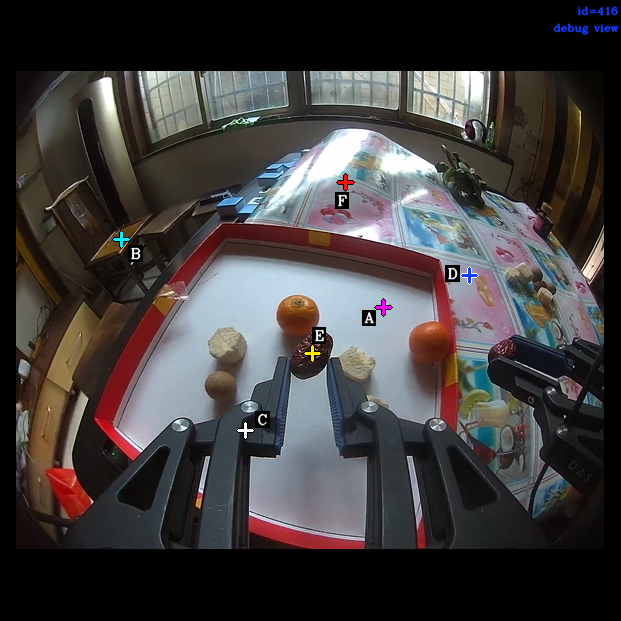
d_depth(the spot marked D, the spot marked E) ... 118 mm.
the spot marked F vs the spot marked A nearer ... The spot marked A.
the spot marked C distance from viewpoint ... 70 mm.
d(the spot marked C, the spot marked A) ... 170 mm.
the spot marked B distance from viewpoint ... 962 mm.
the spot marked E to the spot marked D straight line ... 248 mm.
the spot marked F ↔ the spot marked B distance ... 1346 mm.
